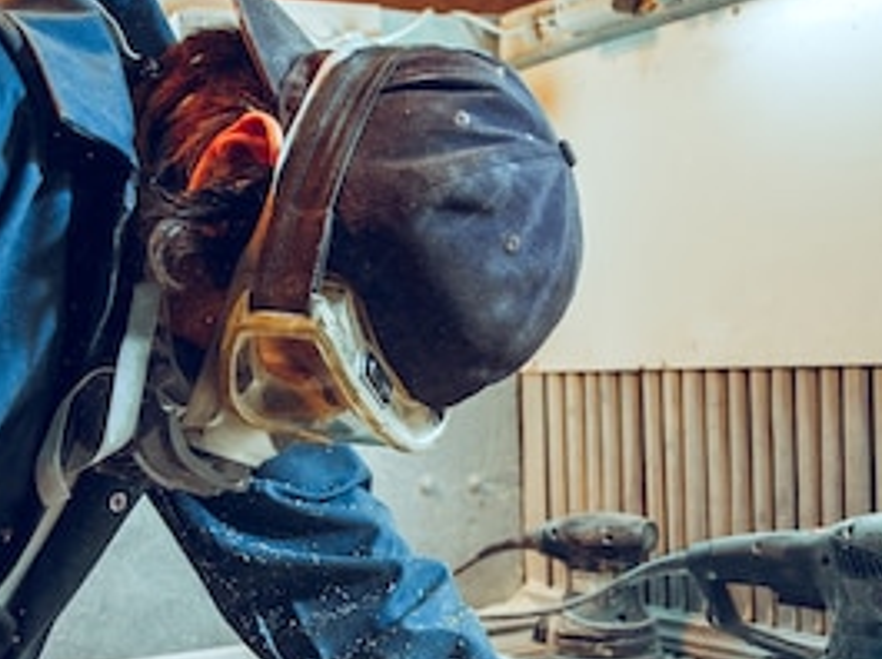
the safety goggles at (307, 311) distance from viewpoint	0.89m
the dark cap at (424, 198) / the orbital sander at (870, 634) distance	0.60m
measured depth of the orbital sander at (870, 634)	1.29m
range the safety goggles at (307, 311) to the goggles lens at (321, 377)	0.06m
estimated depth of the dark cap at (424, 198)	0.89m
